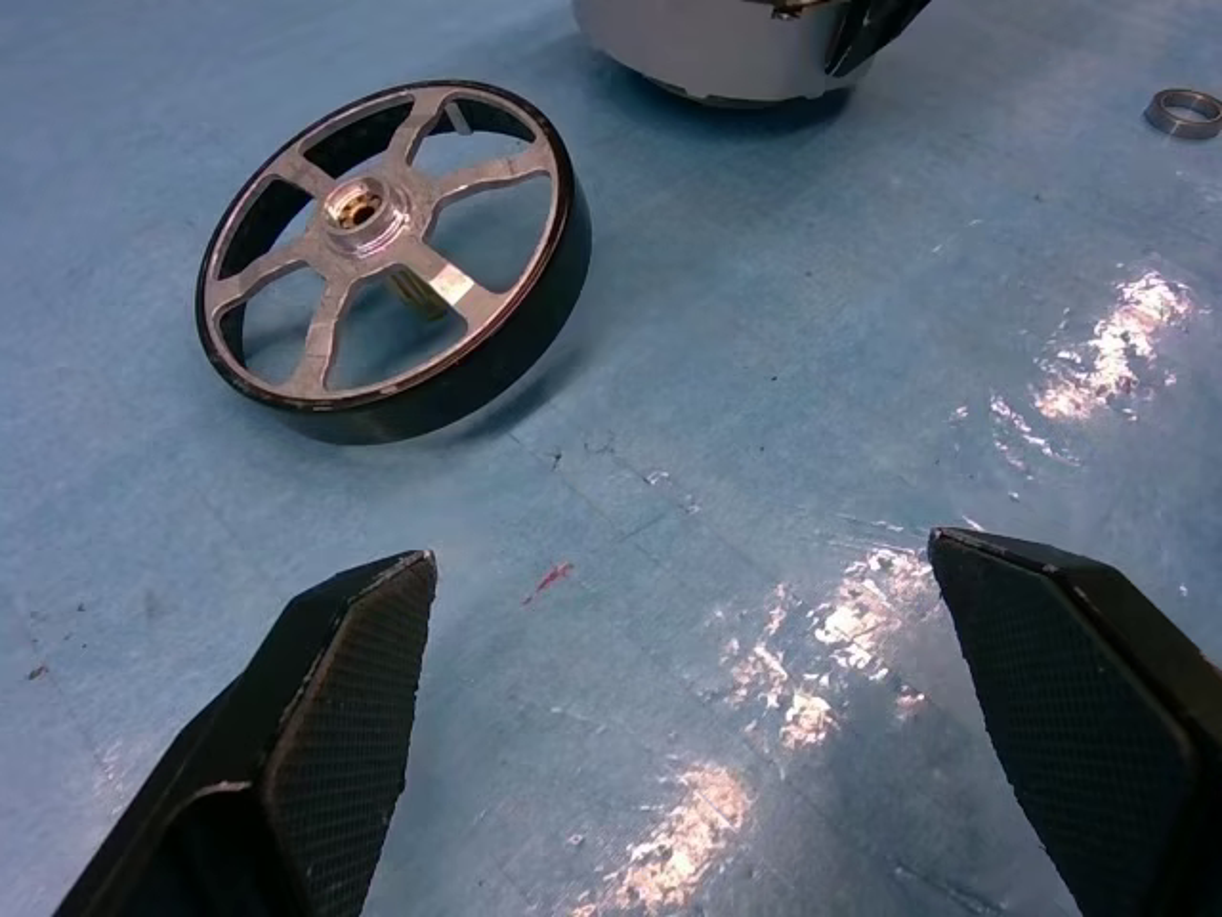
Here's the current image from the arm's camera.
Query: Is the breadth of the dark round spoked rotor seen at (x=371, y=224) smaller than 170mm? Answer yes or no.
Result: yes
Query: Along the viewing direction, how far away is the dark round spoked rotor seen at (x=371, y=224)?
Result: roughly 135mm
